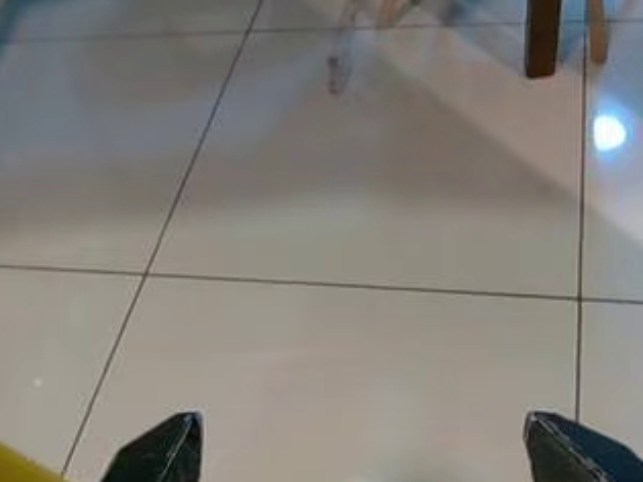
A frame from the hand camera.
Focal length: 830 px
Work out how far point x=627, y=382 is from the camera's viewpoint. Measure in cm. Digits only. 87.7
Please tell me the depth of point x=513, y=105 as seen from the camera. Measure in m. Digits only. 1.212
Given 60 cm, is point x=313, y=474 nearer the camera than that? No
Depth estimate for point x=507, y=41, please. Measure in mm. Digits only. 1319
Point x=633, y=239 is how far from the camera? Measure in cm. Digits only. 100.6
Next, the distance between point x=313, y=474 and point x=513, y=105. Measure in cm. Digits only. 62.6
